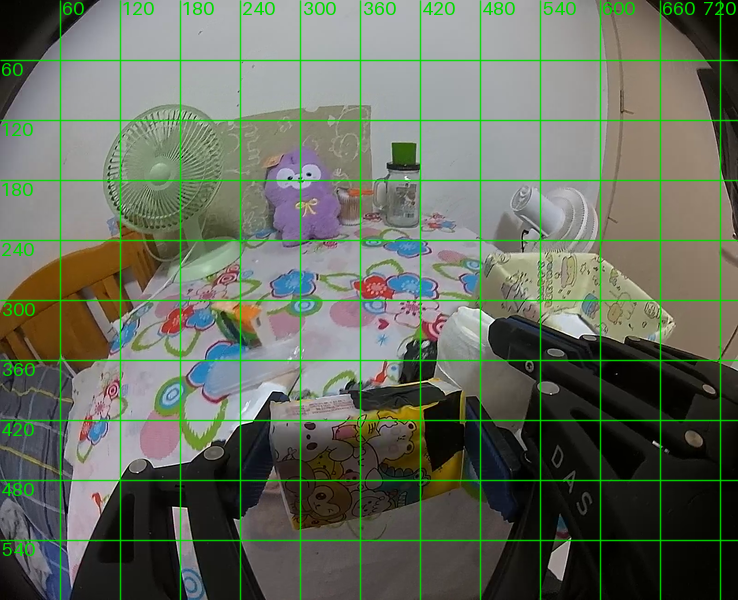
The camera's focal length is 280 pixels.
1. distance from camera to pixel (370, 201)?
The depth is 66.4cm.
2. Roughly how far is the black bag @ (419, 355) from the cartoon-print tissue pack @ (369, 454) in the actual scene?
That's roughly 16.6cm.
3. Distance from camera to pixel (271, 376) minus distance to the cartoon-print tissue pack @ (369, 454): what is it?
Close to 16.5cm.
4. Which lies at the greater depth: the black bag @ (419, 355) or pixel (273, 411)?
The black bag @ (419, 355).
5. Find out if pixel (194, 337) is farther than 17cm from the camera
Yep
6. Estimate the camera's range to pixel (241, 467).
6.6cm from the camera.
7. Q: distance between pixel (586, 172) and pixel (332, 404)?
134.1cm or so.
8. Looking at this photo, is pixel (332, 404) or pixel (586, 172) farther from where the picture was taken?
The more distant is pixel (586, 172).
